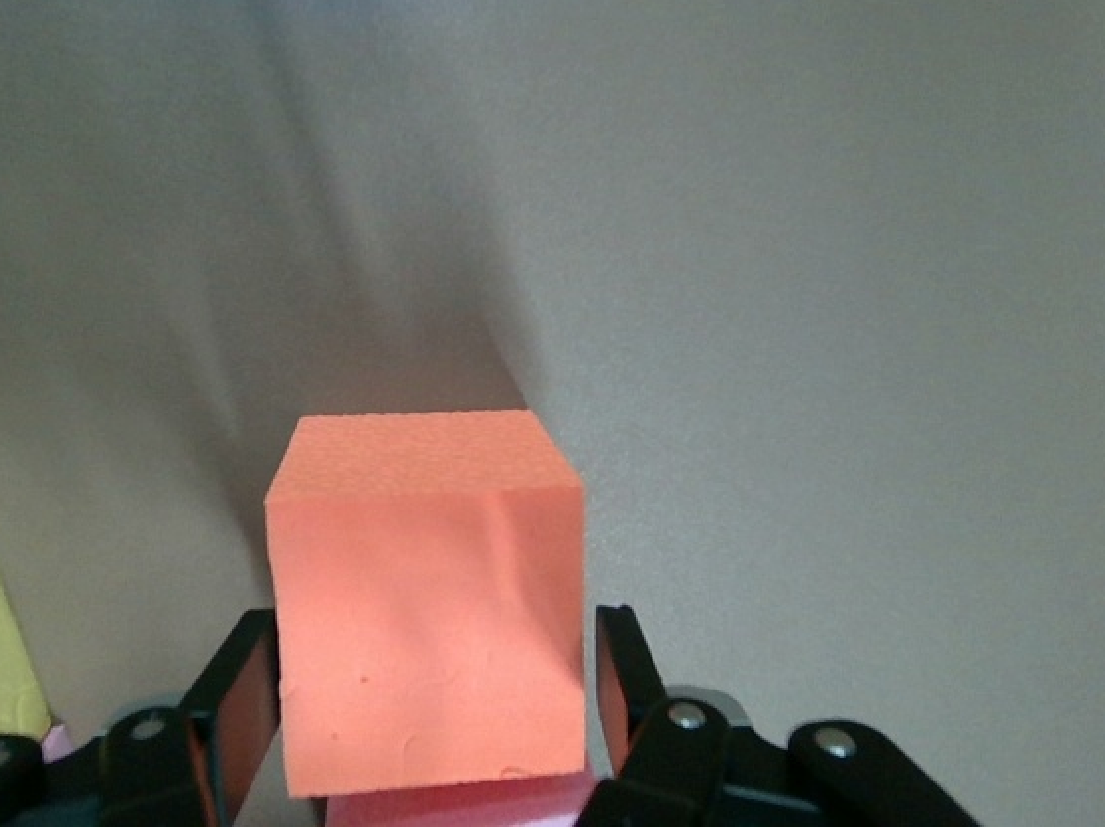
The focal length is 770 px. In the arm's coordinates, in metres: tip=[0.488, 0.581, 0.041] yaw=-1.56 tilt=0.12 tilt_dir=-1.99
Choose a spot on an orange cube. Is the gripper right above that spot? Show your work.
Orange cube: pixel (426, 598)
Where the gripper would land: (439, 633)
Offset right in the image: about -0.004 m
Offset up in the image: about 0.019 m
Image right, in the arm's axes = (cos(yaw), sin(yaw)) = (cos(-1.56), sin(-1.56)) = (0.011, -1.000)
Image up, in the arm's axes = (-sin(yaw), cos(yaw)) = (1.000, 0.011)
Move = offset right * image right + offset up * image up = -0.004 * (0.011, -1.000) + 0.019 * (1.000, 0.011) = (0.019, 0.004) m
New position = tip + move = (0.488, 0.581) + (0.019, 0.004) = (0.507, 0.585) m
Distance to move = sqrt(0.019^2 + 0.004^2) = 0.019 m
Lined up (within 0.02 m)? 0.019 < 0.02, so yes
